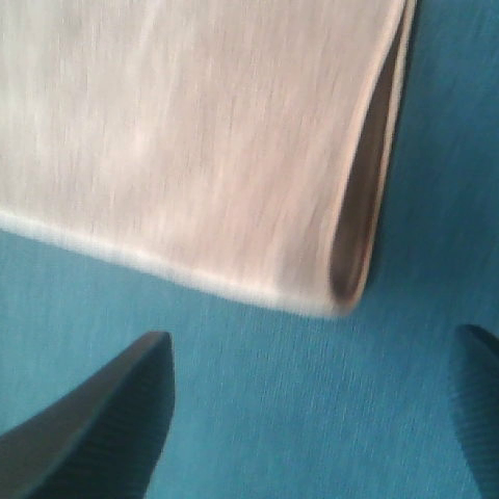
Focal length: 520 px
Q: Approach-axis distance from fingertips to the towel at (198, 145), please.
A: Approx. 3.1in.
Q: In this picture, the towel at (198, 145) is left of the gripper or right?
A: Left.
